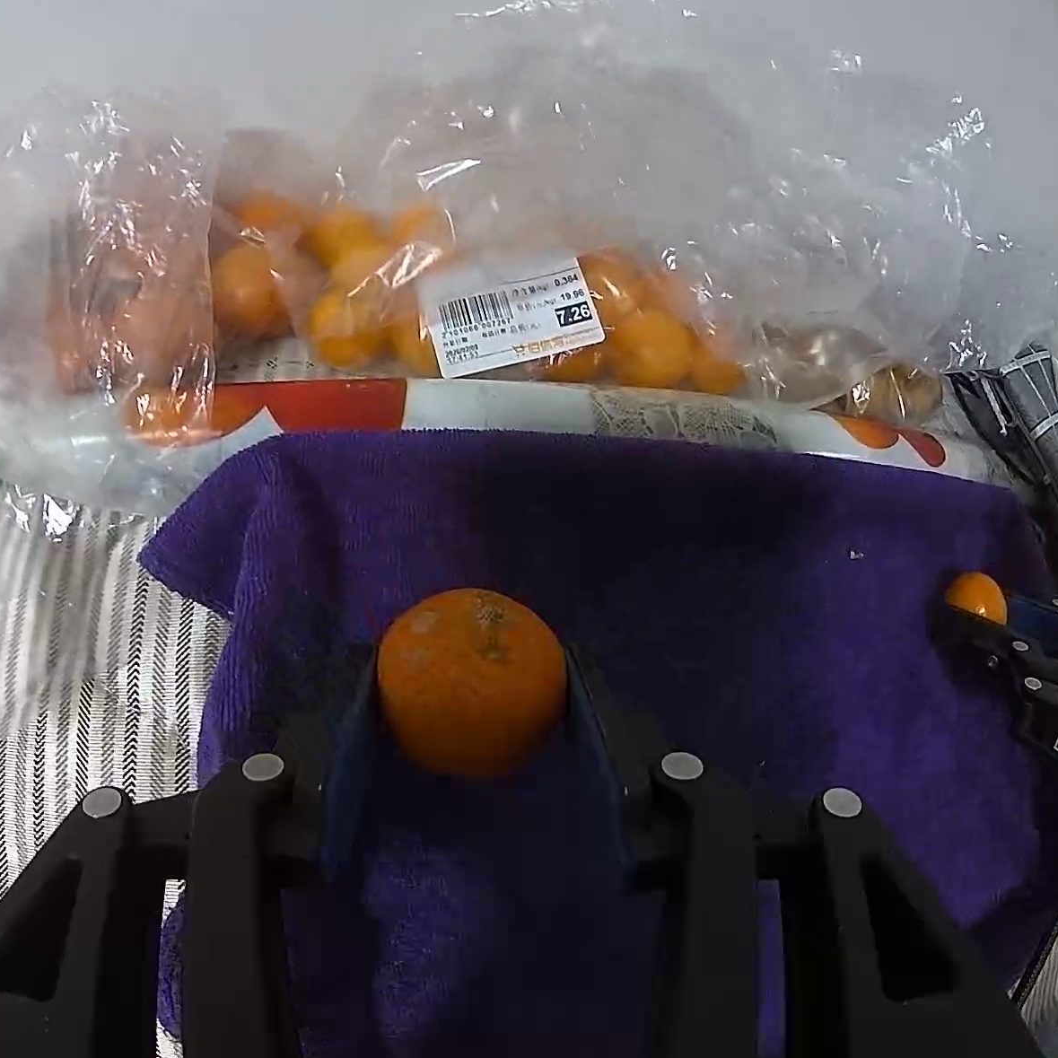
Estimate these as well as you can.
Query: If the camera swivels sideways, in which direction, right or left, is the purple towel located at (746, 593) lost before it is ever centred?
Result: Left
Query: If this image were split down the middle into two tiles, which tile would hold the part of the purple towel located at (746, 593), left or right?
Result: Right
